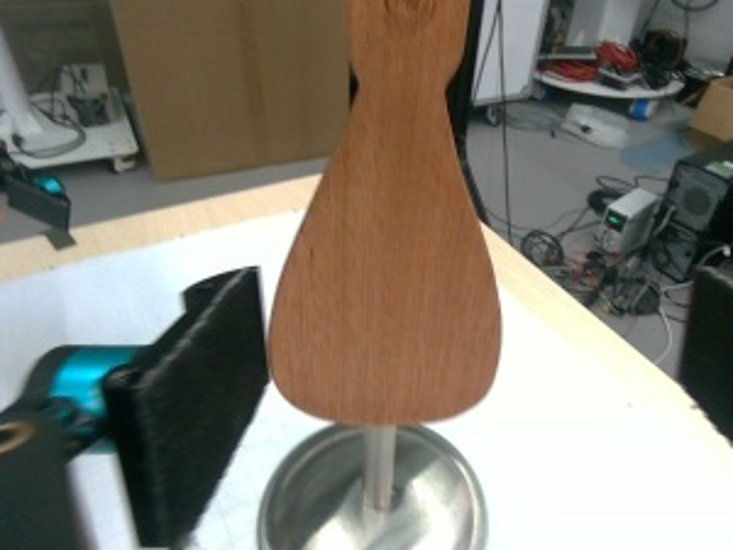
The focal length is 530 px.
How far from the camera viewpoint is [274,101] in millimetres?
1987

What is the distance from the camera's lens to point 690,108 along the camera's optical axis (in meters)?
2.692

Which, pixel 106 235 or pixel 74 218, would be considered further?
pixel 74 218

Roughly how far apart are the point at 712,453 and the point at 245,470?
34.5 centimetres

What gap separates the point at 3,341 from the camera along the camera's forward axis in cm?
47.5

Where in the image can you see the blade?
(389,287)

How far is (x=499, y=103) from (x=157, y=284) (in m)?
2.268

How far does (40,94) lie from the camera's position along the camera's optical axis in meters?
2.346

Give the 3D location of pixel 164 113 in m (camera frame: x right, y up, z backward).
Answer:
(-0.676, 0.547, -1.869)

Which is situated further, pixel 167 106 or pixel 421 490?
pixel 167 106

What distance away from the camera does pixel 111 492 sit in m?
0.365

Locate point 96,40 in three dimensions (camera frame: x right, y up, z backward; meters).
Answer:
(-1.109, 0.972, -2.305)

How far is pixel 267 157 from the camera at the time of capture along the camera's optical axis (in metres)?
2.110

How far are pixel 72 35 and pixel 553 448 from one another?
2.546 metres

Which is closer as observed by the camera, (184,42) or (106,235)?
(106,235)

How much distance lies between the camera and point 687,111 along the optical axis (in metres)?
2.655

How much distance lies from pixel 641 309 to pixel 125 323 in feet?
4.648

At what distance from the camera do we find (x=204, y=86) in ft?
6.107
